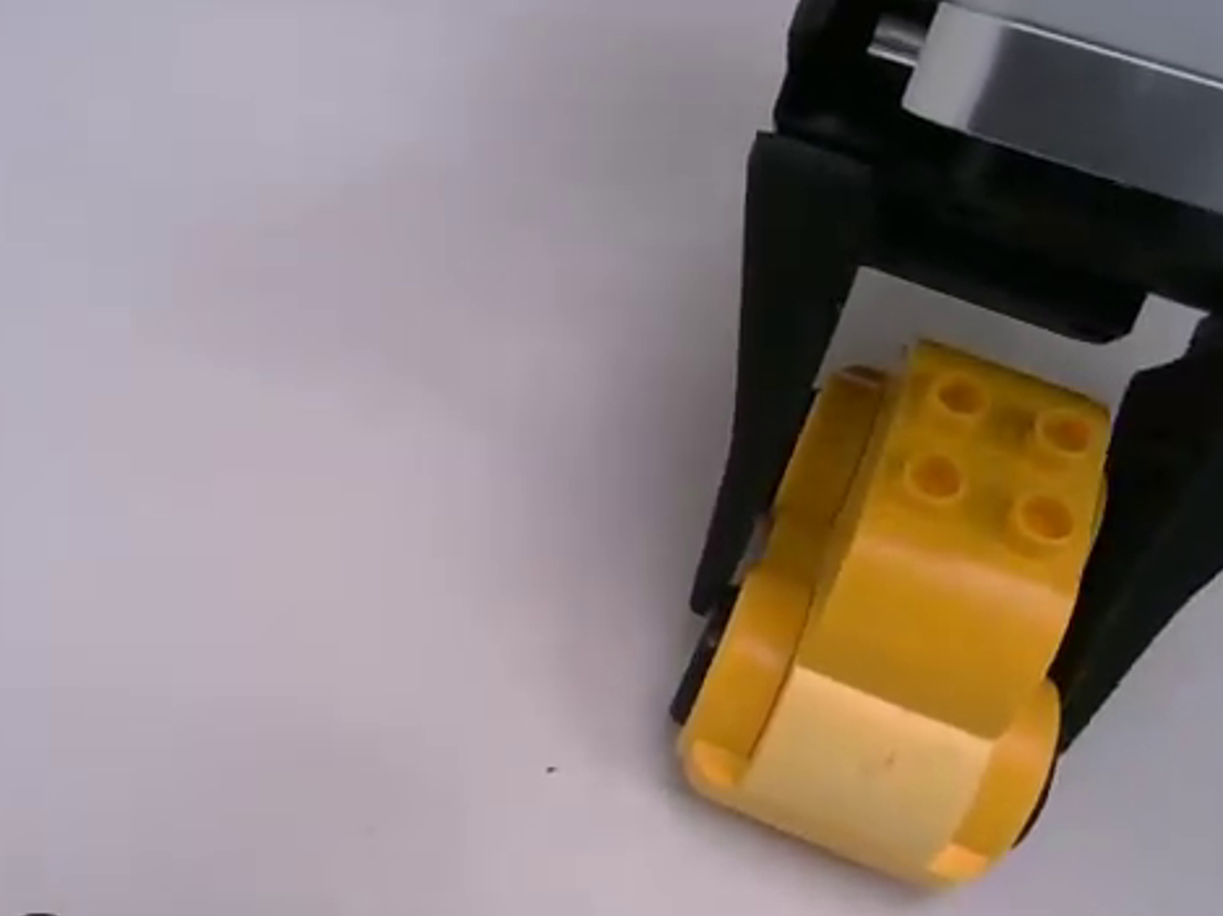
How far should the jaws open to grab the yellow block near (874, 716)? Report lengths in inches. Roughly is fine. It measures about 2 in.
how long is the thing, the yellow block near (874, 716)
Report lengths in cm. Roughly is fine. Roughly 8 cm at its longest.
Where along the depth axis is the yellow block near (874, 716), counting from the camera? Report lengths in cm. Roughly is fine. Around 16 cm.
